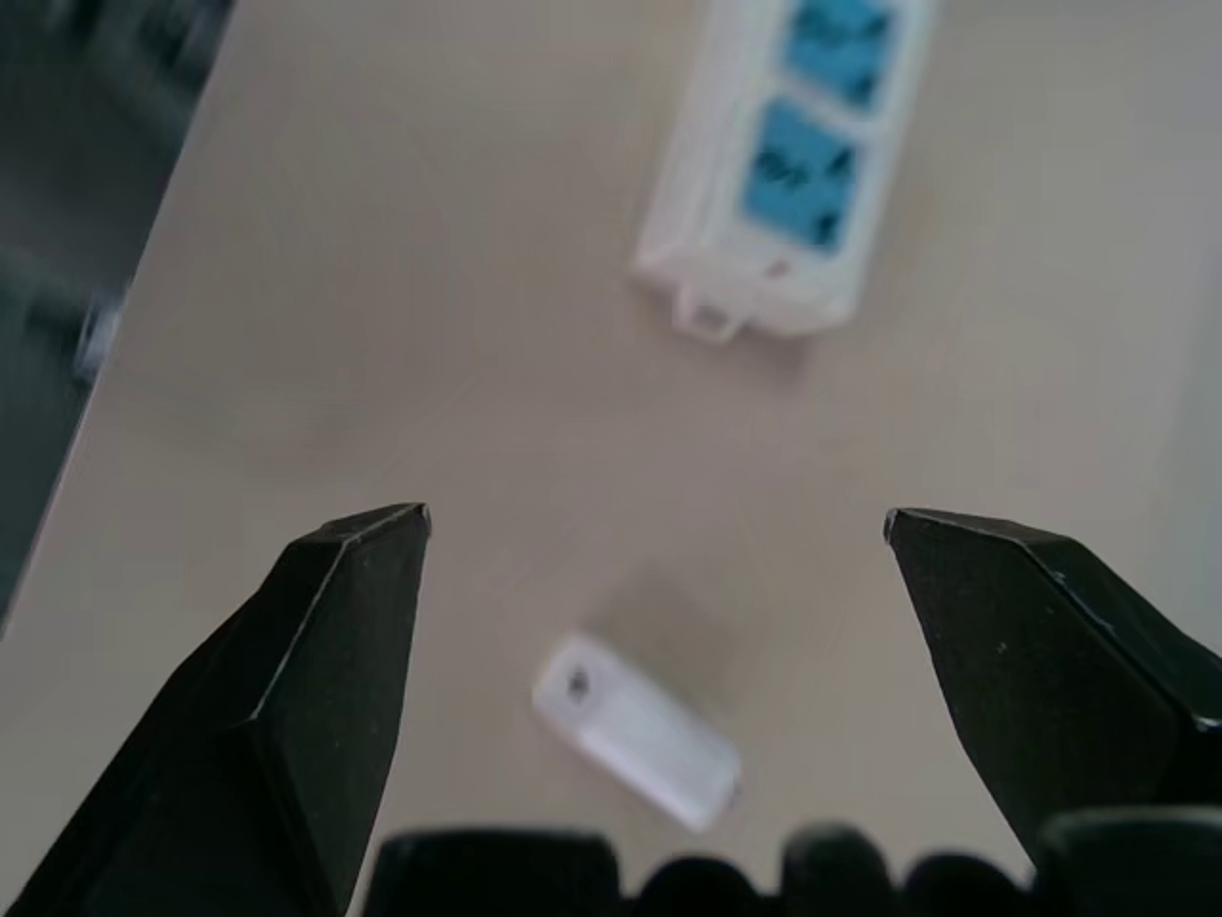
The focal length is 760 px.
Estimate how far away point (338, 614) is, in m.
0.072
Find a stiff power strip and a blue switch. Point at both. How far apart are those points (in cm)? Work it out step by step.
Stiff power strip: pixel (766, 214), depth ~ 20.3 cm
Blue switch: pixel (804, 167), depth ~ 20.6 cm
Offset in the image plane ~ 1.8 cm
Depth offset = 20.6 - 20.3 = 0.3 cm
Straight-line distance = sqrt(offset in the image plane**2 + depth offset**2) = sqrt(1.8**2 + 0.3**2) = 1.8 cm
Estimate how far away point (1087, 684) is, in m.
0.066
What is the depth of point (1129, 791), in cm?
6.2
